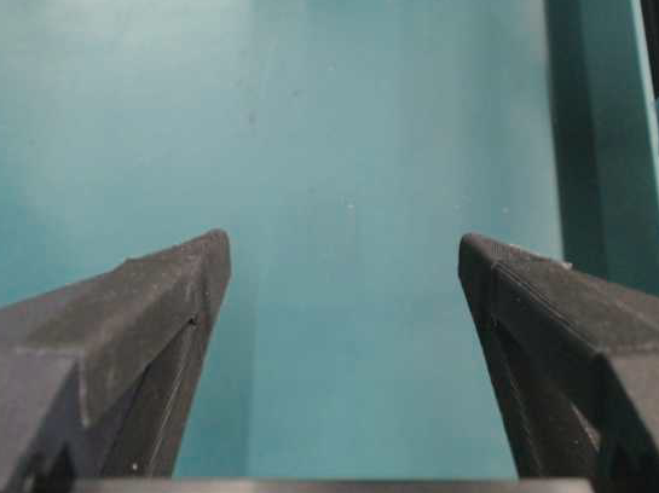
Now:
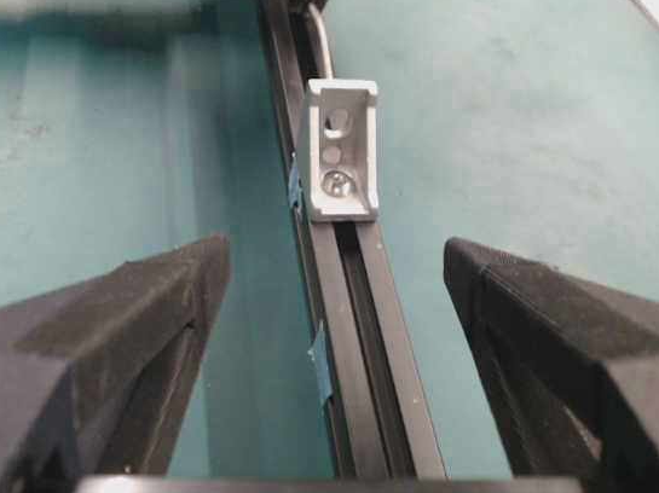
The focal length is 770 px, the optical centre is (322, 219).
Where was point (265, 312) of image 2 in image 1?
[601, 64]
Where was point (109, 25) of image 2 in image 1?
out of view
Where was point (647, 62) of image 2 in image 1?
out of view
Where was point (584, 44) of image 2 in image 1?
out of view
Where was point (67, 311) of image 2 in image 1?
on the gripper
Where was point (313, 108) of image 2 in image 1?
out of view
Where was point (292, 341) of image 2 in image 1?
[623, 91]
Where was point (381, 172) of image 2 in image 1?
out of view
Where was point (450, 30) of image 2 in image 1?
out of view
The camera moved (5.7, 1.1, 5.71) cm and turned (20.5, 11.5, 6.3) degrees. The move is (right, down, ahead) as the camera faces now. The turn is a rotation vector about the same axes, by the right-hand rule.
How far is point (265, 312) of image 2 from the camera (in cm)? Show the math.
Match in image 1: (601, 64)
Lens distortion: small
Without the rotation = (601, 64) rotated by (-20.5, -11.5, -6.3) degrees = (430, 324)
Parallax in x = 430 − 265 = 165 px
Pixels from centre = 430 − 322 = 108 px
Depth = (focal length × move right − pixels from centre × move ahead) ÷ parallax = (770 × 5.7 − 108 × 5.71) ÷ 165 = (4389 − 616.68) ÷ 165 = 3772.32 ÷ 165 = 22.9 cm
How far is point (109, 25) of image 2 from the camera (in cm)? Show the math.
Match in image 1: out of view, so can't triangulate
Estimated depth ≈ 32.0 cm
